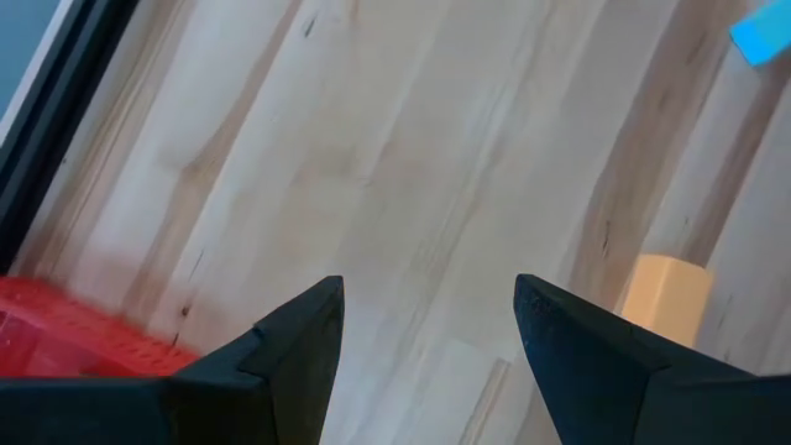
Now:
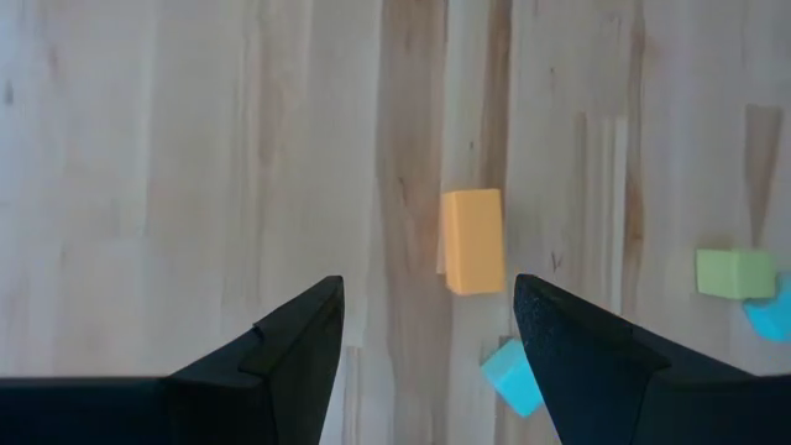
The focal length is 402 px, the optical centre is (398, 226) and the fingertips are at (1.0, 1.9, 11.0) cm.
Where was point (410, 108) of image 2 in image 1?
[642, 162]
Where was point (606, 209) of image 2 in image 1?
out of view
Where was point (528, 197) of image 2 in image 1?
[724, 291]
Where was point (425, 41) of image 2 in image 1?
[679, 107]
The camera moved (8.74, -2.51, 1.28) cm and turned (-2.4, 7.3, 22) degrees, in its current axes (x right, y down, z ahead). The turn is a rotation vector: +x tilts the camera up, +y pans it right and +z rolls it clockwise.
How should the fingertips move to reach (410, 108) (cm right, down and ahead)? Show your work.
Same point in image 1: (642, 162)
Lens distortion: small
With the camera's turn undone = (642, 162) rotated by (2.4, -7.3, -22) degrees = (538, 76)
Parallax in x = 538 - 410 = 128 px
Pixels from centre = 538 - 398 = 140 px
Depth = (focal length * move right - pixels from centre * move ahead) / parallax = (402 * 8.74 - 140 * 1.28) / 128 = (3513.48 - 179.2) / 128 = 3334.28 / 128 = 26.0 cm
Right of the camera = (x - centre x) * depth / focal length = (410 - 398) * 26.0 / 402 = 0.8 cm
Down from the camera = (y - centre y) * depth / focal length = (108 - 226) * 26.0 / 402 = -7.6 cm
Offset = (right, down, depth) - fingertips = (0.8, -7.6, 26.0) - (1.0, 1.9, 11.0) = (-0.2, -9.5, 15.0) cm
Between the fingers? no
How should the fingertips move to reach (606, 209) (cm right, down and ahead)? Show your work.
Same point in image 1: out of view, so can't triangulate
Estimated depth: about 27.4 cm
Right of the camera = (x - centre x) * depth / focal length = (606 - 398) * 27.4 / 402 = 14.2 cm
Down from the camera = (y - centre y) * depth / focal length = (209 - 226) * 27.4 / 402 = -1.2 cm
Offset = (right, down, depth) - fingertips = (14.2, -1.2, 27.4) - (1.0, 1.9, 11.0) = (13.2, -3.1, 16.4) cm
Between the fingers? no
